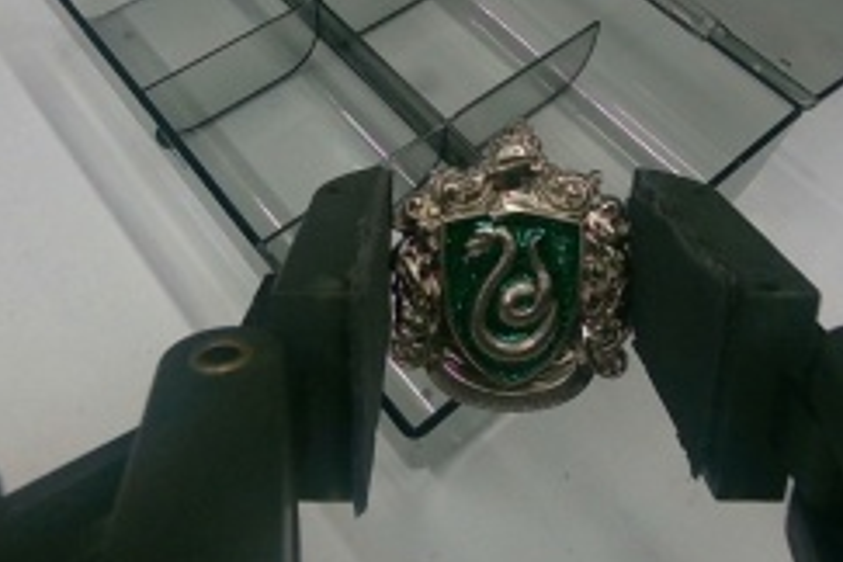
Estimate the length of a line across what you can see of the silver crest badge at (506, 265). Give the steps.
Physical size ≈ 2.8 cm
Edges: (393, 265), (626, 265)
Apparent size = 626 - 393 = 233 px
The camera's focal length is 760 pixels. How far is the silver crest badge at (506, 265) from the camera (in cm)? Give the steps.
Distance = focal length × physical size / apparent size = 760 × 2.8 / 233 = 9.1 cm
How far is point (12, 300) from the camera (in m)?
0.194
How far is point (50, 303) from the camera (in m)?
0.194
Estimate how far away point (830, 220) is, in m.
0.214
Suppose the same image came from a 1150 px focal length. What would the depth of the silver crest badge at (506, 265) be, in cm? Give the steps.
Distance = focal length × physical size / apparent size = 1150 × 2.8 / 233 = 13.8 cm
